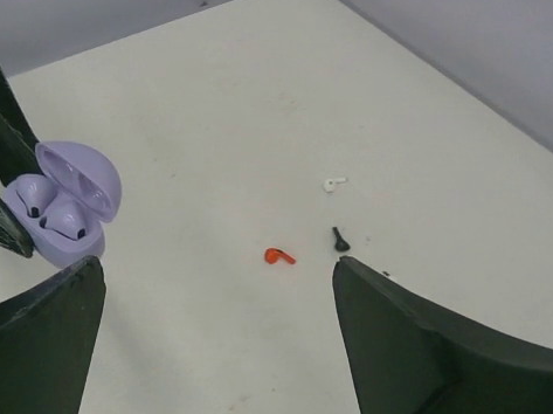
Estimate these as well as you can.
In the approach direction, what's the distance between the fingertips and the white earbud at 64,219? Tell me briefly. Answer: 3 centimeters or so.
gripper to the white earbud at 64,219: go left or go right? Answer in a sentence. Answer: I'm going with left.
